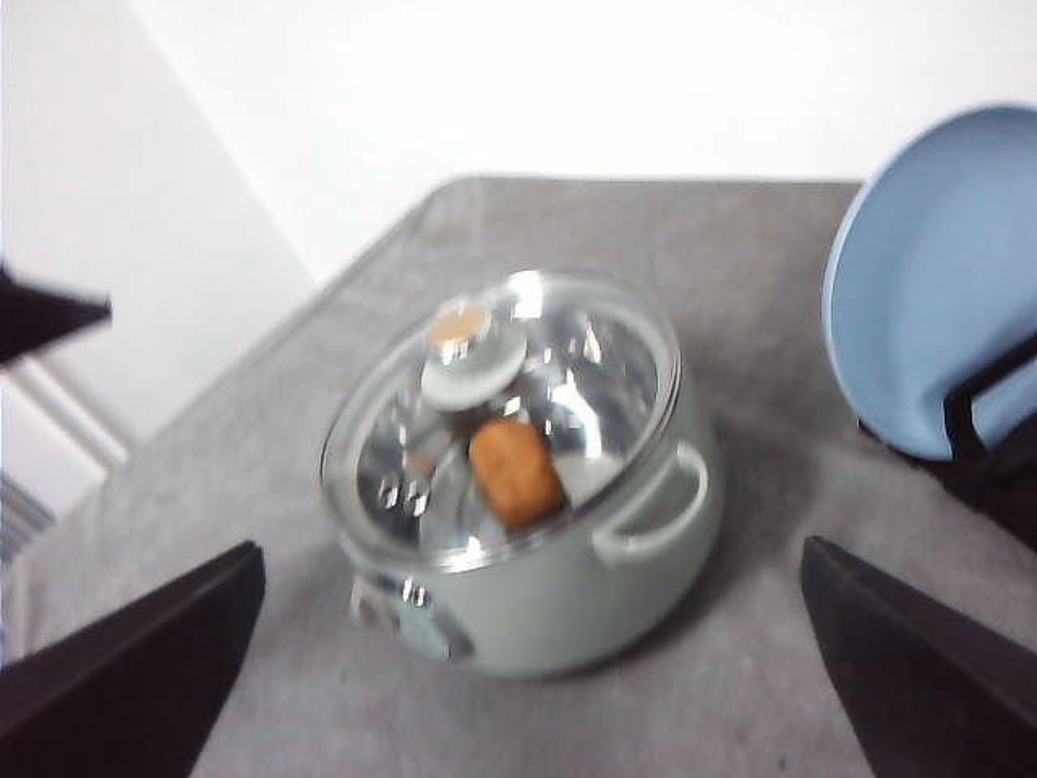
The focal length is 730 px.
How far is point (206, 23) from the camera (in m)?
1.221
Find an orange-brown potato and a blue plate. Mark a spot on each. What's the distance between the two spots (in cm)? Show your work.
Orange-brown potato: at (512, 469), depth ≈ 46.8 cm
Blue plate: at (930, 276), depth ≈ 43.7 cm
Offset across the image ≈ 27.5 cm
Depth offset = 46.8 − 43.7 = 3.1 cm
Straight-line distance = √(offset across the image² + depth offset²) = √(27.5² + 3.1²) = 27.7 cm
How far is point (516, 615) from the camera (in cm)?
39.5
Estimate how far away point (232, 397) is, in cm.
86.5
